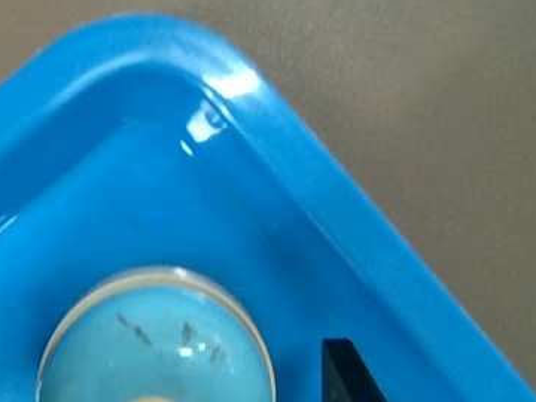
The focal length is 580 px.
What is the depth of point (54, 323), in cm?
17.1
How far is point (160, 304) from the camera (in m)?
0.143
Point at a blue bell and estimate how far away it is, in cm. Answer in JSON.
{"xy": [155, 384], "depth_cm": 13.5}
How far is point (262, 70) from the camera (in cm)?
17.9
